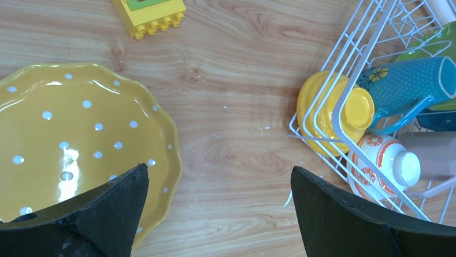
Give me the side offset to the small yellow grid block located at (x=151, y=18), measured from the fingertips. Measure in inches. 2.9 in to the left
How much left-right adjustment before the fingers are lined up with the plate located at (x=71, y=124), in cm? 14.6 cm to the left
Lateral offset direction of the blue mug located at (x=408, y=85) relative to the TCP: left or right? right
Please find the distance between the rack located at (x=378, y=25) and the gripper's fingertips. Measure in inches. ~11.3 in
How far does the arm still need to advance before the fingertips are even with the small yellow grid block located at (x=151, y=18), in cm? ~18.2 cm
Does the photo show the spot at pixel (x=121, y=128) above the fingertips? yes
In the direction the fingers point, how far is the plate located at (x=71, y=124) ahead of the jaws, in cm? ~8.5 cm
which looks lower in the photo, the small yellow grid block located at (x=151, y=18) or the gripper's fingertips the gripper's fingertips
